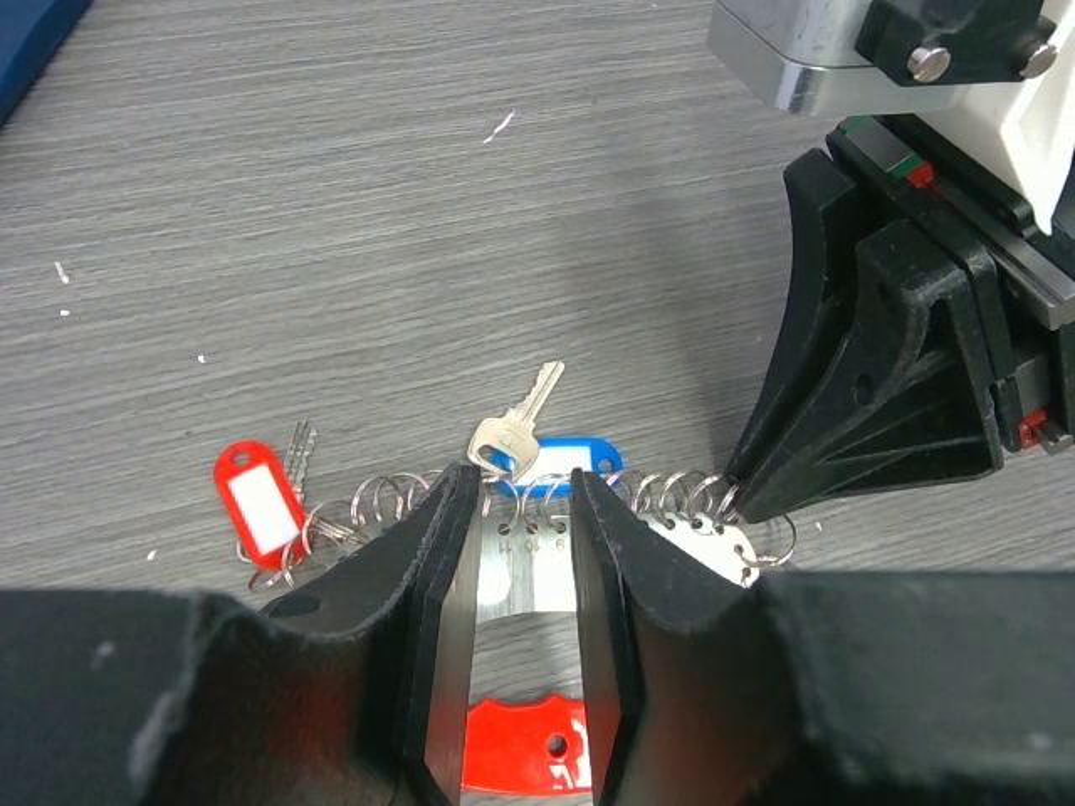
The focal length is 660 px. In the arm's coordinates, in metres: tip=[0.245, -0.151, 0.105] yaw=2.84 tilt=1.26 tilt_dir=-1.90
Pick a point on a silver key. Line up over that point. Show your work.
Silver key: at (509, 435)
Spot straight below the gripper: (503, 553)
Offset right in the image ≈ 0.001 m
Offset up in the image ≈ 0.043 m
Image right, in the arm's axes = (cos(yaw), sin(yaw)) = (cos(2.84), sin(2.84)) = (-0.955, 0.297)
Image up, in the arm's axes = (-sin(yaw), cos(yaw)) = (-0.297, -0.955)
Move = offset right × image right + offset up × image up = 0.001 × (-0.955, 0.297) + 0.043 × (-0.297, -0.955) = (-0.014, -0.041) m
New position = tip + move = (0.245, -0.151) + (-0.014, -0.041) = (0.231, -0.192) m
Distance to move = √((-0.014)² + (-0.041)²) = 0.043 m
Lined up to begin with (within 0.02 m)? 0.043 ≥ 0.02, so no
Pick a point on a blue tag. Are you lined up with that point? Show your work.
Blue tag: at (561, 454)
Spot straight below the gripper: (503, 553)
Offset right in the image ≈ 0.021 m
Offset up in the image ≈ 0.037 m
Image right, in the arm's axes = (cos(yaw), sin(yaw)) = (cos(2.84), sin(2.84)) = (-0.955, 0.297)
Image up, in the arm's axes = (-sin(yaw), cos(yaw)) = (-0.297, -0.955)
Move = offset right × image right + offset up × image up = 0.021 × (-0.955, 0.297) + 0.037 × (-0.297, -0.955) = (-0.031, -0.029) m
New position = tip + move = (0.245, -0.151) + (-0.031, -0.029) = (0.214, -0.180) m
Distance to move = √((-0.031)² + (-0.029)²) = 0.042 m
Lined up (within 0.02 m)? 0.042 ≥ 0.02, so no
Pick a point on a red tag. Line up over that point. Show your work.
Red tag: at (266, 512)
Spot straight below the gripper: (503, 553)
Offset right in the image ≈ -0.081 m
Offset up in the image ≈ 0.012 m
Image right, in the arm's axes = (cos(yaw), sin(yaw)) = (cos(2.84), sin(2.84)) = (-0.955, 0.297)
Image up, in the arm's axes = (-sin(yaw), cos(yaw)) = (-0.297, -0.955)
Move = offset right × image right + offset up × image up = -0.081 × (-0.955, 0.297) + 0.012 × (-0.297, -0.955) = (0.074, -0.036) m
New position = tip + move = (0.245, -0.151) + (0.074, -0.036) = (0.319, -0.187) m
Distance to move = √(0.074² + (-0.036)²) = 0.082 m
Lined up to begin with (within 0.02 m)? 0.082 ≥ 0.02, so no
